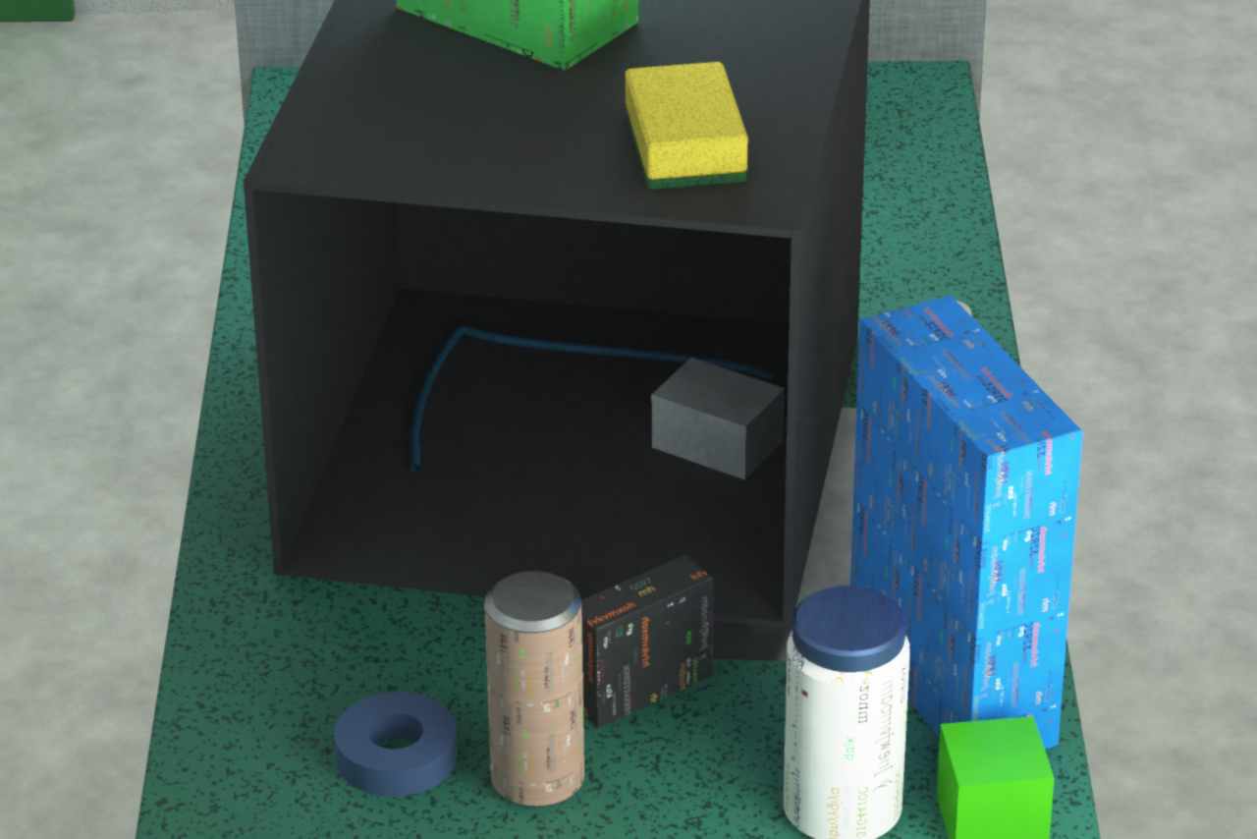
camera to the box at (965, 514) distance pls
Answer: 2.00 metres
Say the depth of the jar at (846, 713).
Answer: 1.98 metres
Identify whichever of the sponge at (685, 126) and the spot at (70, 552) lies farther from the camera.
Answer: the spot at (70, 552)
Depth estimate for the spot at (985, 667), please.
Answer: 2.05 metres
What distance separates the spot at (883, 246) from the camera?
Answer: 2.55 metres
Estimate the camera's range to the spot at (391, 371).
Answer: 2.42 metres
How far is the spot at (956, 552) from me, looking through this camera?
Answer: 2.03 metres
